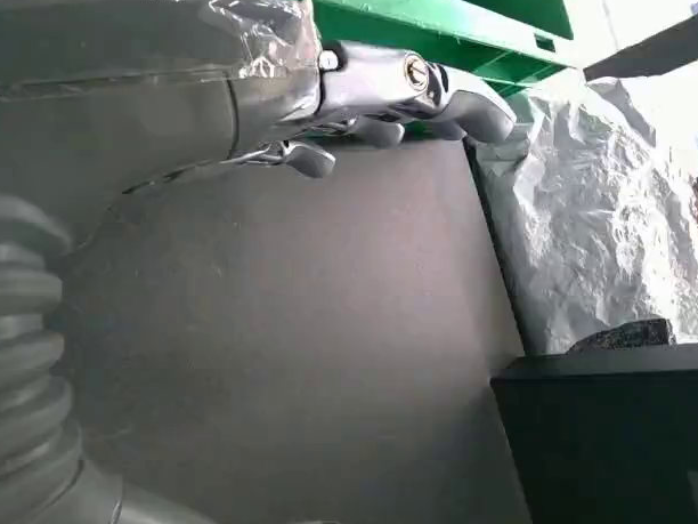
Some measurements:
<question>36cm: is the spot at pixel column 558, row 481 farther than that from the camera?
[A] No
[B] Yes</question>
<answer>[A]</answer>
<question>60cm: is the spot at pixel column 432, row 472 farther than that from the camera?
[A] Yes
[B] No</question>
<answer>[B]</answer>
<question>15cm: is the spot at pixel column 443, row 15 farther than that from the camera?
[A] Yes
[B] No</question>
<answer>[A]</answer>
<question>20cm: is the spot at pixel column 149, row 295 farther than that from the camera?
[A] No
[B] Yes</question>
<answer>[A]</answer>
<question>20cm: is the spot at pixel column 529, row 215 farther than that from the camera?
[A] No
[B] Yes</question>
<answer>[B]</answer>
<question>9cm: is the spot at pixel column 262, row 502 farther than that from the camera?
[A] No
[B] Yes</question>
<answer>[B]</answer>
